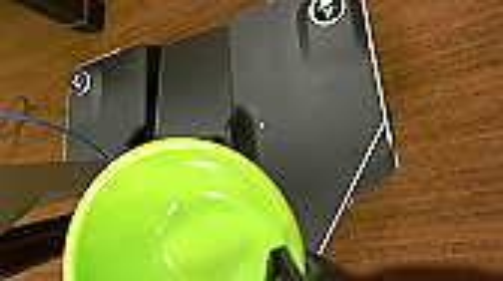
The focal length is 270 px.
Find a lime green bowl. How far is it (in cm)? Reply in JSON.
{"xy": [181, 216], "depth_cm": 16.7}
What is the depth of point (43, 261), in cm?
25.5
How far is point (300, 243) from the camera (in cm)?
13.2
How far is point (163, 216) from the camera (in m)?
0.166
